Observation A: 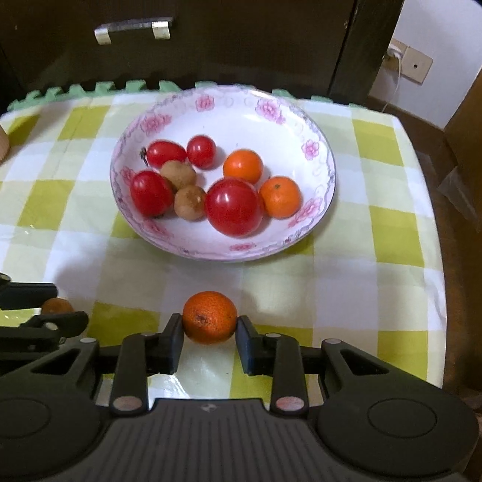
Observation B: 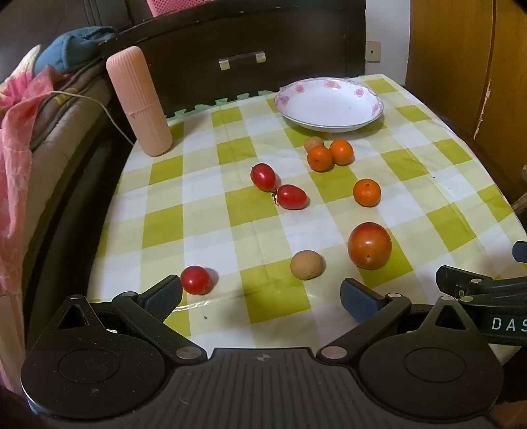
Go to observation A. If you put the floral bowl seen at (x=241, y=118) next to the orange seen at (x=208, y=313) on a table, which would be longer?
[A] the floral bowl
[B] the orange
[A]

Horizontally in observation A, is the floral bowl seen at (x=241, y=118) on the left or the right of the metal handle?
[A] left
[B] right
[B]

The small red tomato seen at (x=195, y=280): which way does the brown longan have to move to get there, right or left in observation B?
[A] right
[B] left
[B]

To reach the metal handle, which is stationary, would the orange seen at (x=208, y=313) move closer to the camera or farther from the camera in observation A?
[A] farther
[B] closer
[A]

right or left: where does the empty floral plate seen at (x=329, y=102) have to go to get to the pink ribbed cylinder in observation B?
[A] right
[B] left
[B]

